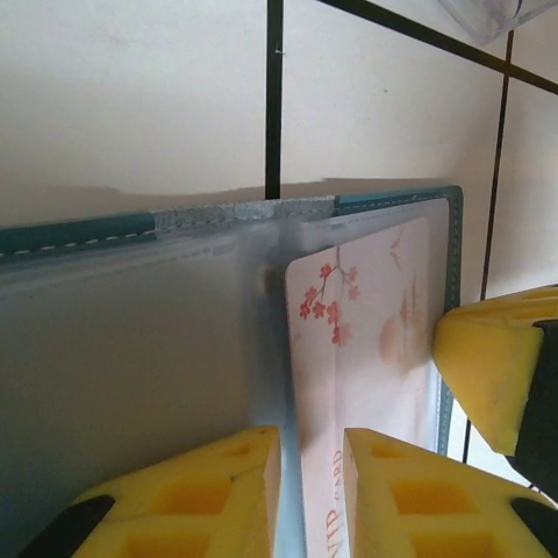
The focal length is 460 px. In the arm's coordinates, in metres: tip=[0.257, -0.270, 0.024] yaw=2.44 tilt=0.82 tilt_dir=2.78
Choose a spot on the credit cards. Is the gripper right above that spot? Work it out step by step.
Credit cards: at (364, 337)
Spot straight below the gripper: (288, 435)
Gap right in the image ≈ 0.025 m
Gap up in the image ≈ 0.016 m
Image right, in the arm's axes = (cos(yaw), sin(yaw)) = (cos(2.44), sin(2.44)) = (-0.764, 0.645)
Image up, in the arm's axes = (-sin(yaw), cos(yaw)) = (-0.645, -0.764)
Move = gap right * image right + gap up * image up = 0.025 * (-0.764, 0.645) + 0.016 * (-0.645, -0.764) = (-0.029, 0.004) m
New position = tip + move = (0.257, -0.270) + (-0.029, 0.004) = (0.228, -0.266) m
Length of the move = sqrt((-0.029)^2 + 0.004^2) = 0.029 m
Lined up (within 0.02 m)? 0.029 >= 0.02, so no
